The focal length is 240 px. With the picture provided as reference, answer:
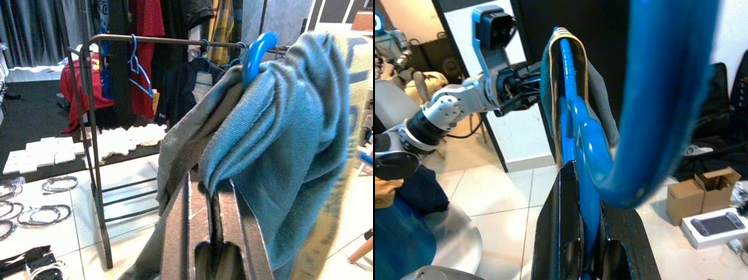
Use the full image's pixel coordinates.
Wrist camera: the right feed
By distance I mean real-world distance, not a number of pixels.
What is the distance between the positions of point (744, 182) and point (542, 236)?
131.1cm

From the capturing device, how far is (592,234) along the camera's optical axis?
0.223ft

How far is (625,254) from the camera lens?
61mm

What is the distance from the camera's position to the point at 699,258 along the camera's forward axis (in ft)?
2.92

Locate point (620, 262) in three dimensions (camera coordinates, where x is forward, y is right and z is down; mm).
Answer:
(61, 16, 33)

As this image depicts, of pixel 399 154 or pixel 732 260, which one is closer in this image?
pixel 399 154

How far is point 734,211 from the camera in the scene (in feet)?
3.10

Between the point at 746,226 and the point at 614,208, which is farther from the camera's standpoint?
the point at 746,226

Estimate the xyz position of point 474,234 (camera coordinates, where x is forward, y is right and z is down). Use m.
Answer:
(0.713, -0.262, 0.301)

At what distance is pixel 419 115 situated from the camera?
0.38m

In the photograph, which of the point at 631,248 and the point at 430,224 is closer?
the point at 631,248

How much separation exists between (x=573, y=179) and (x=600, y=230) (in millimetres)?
19

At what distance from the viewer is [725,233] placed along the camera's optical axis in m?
0.89

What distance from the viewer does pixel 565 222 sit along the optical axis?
0.07 m

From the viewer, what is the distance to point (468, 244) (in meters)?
0.69

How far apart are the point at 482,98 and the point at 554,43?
252mm

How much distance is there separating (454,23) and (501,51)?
86.9cm
